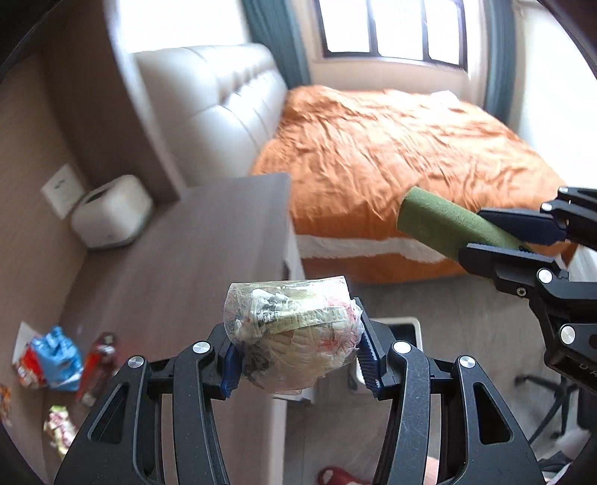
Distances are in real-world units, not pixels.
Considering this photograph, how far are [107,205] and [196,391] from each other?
0.363 m

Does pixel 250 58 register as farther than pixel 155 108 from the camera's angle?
Yes

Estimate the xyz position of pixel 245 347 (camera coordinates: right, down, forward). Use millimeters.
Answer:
(-18, 34, 75)

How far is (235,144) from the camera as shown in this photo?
64.8cm

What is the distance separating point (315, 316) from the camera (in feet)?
0.251

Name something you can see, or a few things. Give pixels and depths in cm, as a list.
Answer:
- brown tabletop [179, 261]: 27.9 cm
- bed [392, 157]: 85.3 cm
- pale padded headboard [224, 112]: 61.4 cm

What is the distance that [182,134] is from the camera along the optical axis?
0.483 meters

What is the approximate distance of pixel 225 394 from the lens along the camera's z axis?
0.061m

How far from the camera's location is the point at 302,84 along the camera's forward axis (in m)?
1.728

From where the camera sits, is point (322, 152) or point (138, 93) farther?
point (322, 152)

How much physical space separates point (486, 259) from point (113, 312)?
0.391 metres

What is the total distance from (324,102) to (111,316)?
159.0cm

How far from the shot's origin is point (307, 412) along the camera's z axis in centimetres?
75.6

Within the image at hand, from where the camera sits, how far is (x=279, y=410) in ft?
0.550

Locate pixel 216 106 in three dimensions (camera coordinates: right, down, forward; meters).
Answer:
(-0.251, -0.444, 0.578)

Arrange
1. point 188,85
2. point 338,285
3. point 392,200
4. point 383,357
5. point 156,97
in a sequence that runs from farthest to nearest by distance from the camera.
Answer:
point 392,200, point 188,85, point 156,97, point 338,285, point 383,357

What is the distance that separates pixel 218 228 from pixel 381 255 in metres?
0.607

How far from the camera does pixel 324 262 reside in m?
0.819
